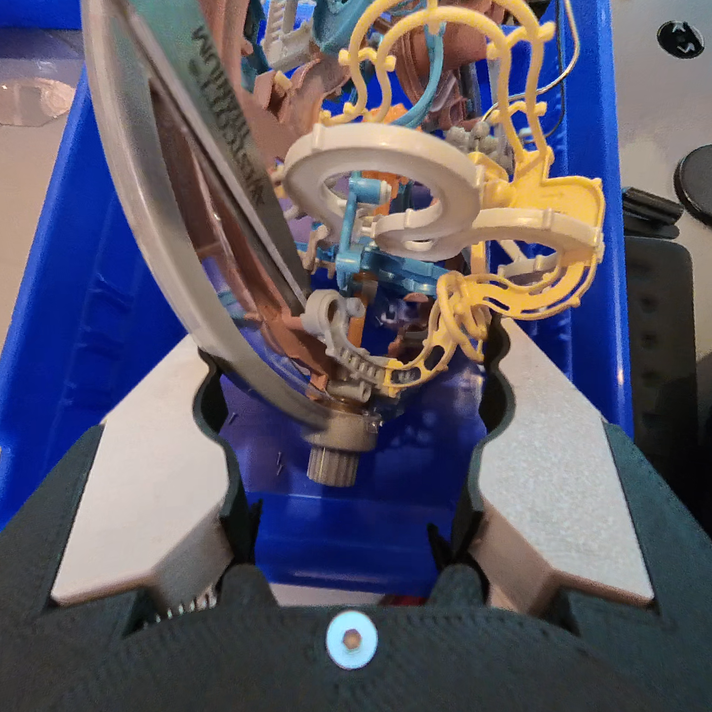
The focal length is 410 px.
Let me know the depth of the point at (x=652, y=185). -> Approx. 27.6 cm
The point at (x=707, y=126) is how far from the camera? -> Approx. 28.9 cm
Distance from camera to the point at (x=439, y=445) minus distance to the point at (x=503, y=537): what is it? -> Approx. 15.7 cm
